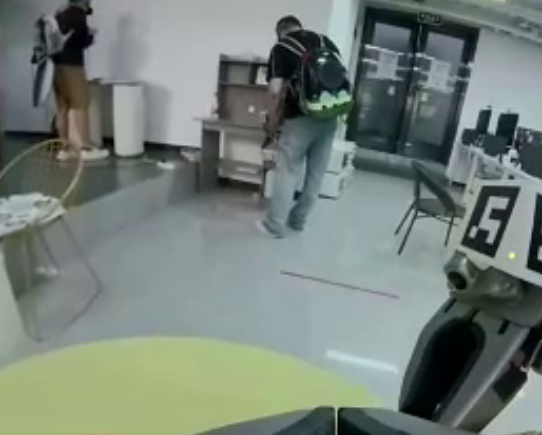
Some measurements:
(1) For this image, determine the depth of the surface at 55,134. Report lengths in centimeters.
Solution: 348 centimetres
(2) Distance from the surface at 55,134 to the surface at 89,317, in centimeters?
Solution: 299 centimetres
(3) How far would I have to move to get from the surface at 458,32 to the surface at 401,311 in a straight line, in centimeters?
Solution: 438 centimetres
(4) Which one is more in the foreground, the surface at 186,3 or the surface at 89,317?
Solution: the surface at 89,317
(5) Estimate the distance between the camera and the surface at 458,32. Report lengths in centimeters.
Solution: 382 centimetres
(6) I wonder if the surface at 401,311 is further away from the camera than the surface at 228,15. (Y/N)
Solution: N
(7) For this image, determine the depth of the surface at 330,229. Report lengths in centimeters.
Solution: 257 centimetres
